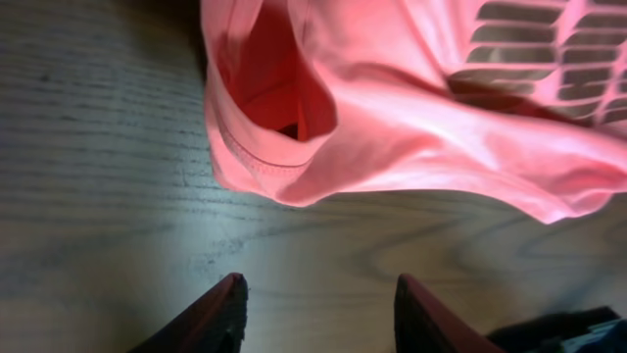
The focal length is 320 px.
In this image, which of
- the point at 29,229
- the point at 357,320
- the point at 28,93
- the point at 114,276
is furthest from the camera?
the point at 357,320

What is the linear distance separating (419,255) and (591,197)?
15.2cm

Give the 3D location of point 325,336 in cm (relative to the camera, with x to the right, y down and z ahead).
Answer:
(0.8, 14.0, 27.8)

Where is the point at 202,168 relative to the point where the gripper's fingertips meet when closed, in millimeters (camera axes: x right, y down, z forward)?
(-55, -38, 60)

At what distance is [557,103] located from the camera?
211mm

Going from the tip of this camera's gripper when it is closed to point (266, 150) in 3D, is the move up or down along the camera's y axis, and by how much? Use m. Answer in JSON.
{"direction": "up", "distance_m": 0.044}

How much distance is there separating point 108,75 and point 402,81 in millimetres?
130

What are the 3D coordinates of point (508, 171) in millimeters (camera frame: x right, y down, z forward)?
(137, -4, 225)

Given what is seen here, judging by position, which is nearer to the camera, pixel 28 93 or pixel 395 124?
pixel 28 93

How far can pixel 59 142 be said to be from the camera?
0.128 metres

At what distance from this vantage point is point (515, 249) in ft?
1.018

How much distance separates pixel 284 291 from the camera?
226 millimetres

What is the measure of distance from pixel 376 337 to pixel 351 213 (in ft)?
0.571

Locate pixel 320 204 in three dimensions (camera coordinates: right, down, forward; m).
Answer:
(0.003, 0.016, 0.193)

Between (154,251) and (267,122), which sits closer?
(267,122)

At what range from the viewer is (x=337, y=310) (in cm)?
26.2

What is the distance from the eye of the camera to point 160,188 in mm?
153

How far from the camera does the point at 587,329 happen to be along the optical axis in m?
0.487

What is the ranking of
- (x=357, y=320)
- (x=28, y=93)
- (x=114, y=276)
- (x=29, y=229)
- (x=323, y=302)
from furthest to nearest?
(x=357, y=320), (x=323, y=302), (x=114, y=276), (x=29, y=229), (x=28, y=93)

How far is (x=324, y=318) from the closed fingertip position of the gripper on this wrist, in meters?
0.186

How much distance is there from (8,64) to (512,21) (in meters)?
0.224

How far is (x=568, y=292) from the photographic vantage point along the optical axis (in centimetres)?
42.9

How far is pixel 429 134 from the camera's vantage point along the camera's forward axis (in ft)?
0.604

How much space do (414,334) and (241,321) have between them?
0.052 metres

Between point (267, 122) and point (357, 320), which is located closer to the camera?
point (267, 122)

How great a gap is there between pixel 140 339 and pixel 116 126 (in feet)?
0.488

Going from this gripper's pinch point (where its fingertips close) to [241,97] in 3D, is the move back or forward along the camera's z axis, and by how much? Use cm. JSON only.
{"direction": "forward", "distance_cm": 4.1}
